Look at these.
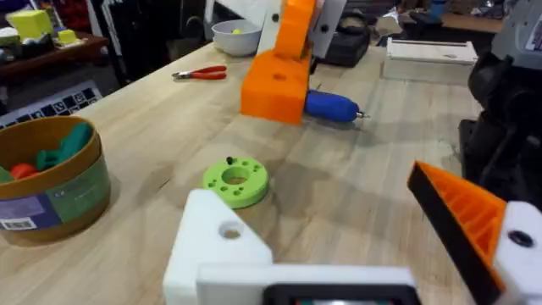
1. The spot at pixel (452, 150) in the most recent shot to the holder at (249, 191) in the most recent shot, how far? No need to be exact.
~330 mm.
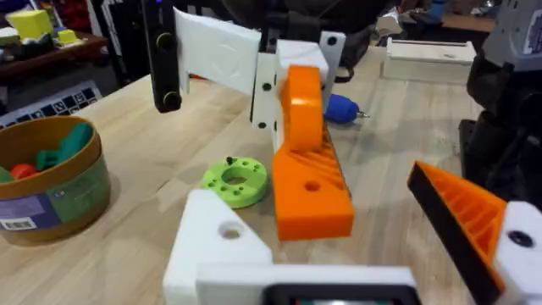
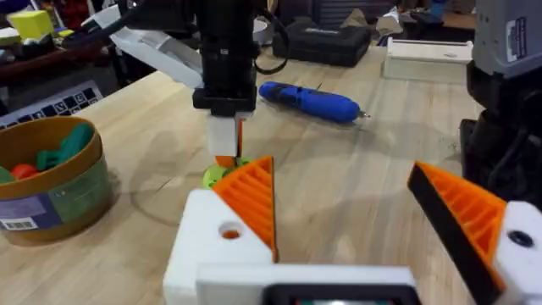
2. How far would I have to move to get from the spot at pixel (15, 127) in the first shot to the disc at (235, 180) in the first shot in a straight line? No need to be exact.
~284 mm.
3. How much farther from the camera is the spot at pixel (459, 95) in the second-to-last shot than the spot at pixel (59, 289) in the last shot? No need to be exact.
319 mm.
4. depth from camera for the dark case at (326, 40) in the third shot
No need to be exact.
~775 mm.
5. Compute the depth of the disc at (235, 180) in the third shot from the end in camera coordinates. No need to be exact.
~433 mm.
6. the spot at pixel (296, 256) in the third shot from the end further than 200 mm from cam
Yes.
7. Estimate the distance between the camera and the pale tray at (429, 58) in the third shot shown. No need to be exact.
~665 mm.
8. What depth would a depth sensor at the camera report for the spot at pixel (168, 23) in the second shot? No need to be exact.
~303 mm.
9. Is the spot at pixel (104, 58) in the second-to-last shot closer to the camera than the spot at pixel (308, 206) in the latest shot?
No.
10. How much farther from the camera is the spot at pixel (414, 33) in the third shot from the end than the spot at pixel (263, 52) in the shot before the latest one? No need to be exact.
1270 mm.
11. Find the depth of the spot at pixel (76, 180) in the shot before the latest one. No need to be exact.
~336 mm.
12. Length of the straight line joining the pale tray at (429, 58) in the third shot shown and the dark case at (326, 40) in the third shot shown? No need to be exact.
~242 mm.
